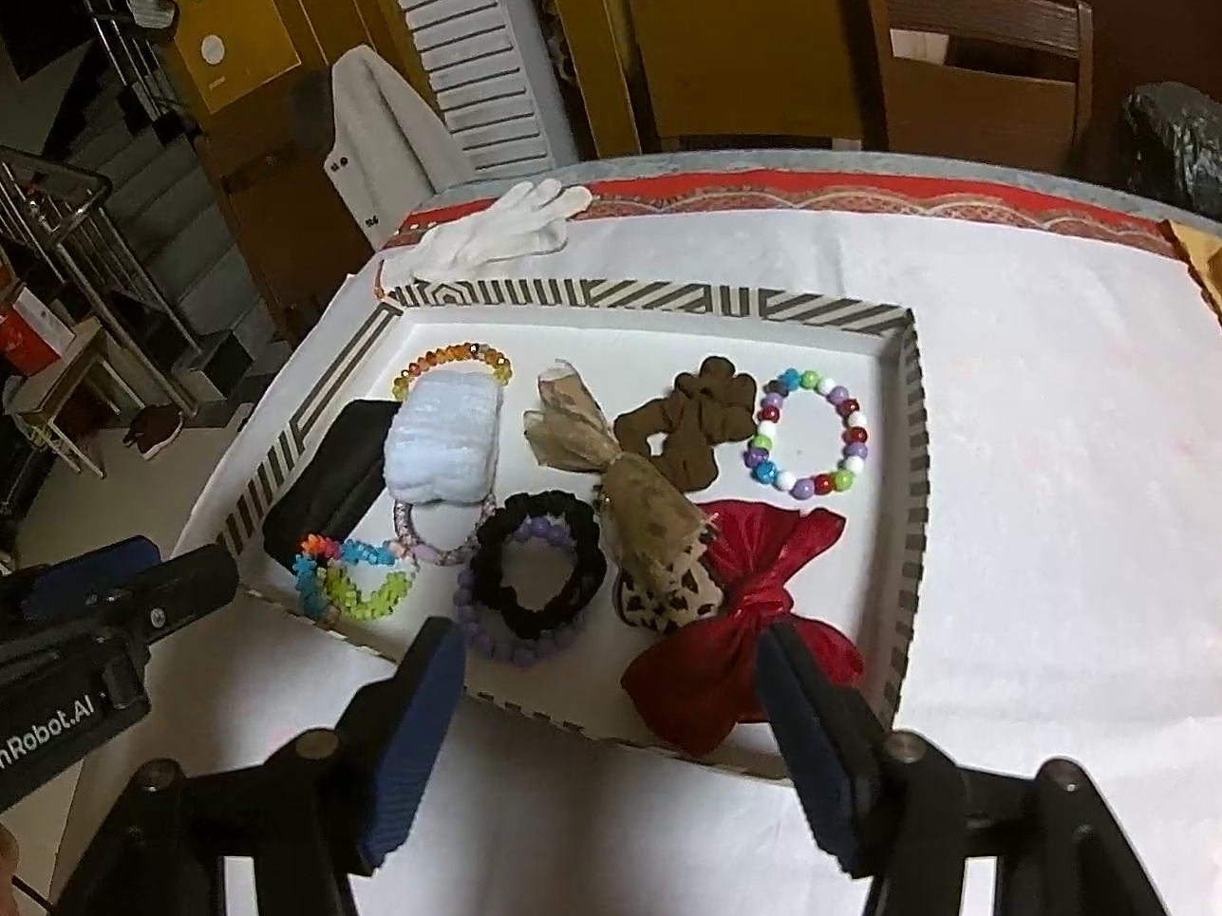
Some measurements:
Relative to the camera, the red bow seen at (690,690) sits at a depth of 19.5 cm.
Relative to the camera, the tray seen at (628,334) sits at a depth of 33.5 cm.
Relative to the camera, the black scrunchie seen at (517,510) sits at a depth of 26.0 cm.
